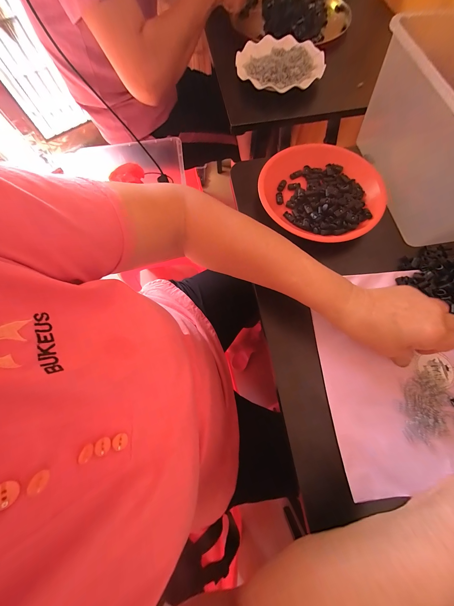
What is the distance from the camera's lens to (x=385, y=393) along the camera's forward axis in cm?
26.1

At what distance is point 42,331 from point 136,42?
572 millimetres

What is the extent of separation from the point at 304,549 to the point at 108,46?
0.836 metres

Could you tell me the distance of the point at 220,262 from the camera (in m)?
0.260

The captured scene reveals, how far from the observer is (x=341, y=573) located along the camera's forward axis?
17.1 centimetres

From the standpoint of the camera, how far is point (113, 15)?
378 millimetres

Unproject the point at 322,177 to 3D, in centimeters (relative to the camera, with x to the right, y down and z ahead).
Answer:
(16.6, -21.7, 36.6)

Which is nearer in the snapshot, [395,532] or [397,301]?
[395,532]

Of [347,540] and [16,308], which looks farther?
[347,540]

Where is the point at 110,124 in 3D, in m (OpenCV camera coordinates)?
(-0.339, -0.520, 0.618)

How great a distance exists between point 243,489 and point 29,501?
1.373 feet

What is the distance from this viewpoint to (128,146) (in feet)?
2.056

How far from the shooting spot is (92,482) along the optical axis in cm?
14.9

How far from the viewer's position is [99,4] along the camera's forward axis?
0.368 m

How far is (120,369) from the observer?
174 millimetres

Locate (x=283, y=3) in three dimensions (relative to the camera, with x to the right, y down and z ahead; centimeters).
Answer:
(13.8, -72.5, 51.2)

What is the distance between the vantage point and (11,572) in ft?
0.362

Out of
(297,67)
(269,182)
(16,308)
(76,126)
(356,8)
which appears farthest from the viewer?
(76,126)

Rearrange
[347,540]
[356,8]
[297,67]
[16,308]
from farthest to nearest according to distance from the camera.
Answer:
[356,8], [297,67], [347,540], [16,308]

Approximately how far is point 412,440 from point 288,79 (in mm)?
652

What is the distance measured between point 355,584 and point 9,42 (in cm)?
190.4

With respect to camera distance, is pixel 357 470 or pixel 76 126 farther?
pixel 76 126

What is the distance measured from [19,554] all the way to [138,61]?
0.682 m
